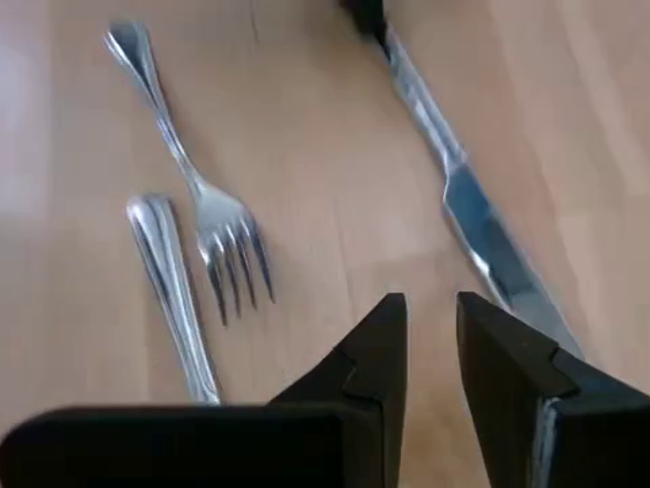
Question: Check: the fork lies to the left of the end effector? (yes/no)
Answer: yes

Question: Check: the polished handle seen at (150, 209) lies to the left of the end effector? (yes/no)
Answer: yes

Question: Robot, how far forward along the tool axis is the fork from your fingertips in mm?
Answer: 99

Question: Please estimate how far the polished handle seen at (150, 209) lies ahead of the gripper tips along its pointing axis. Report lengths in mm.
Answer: 105

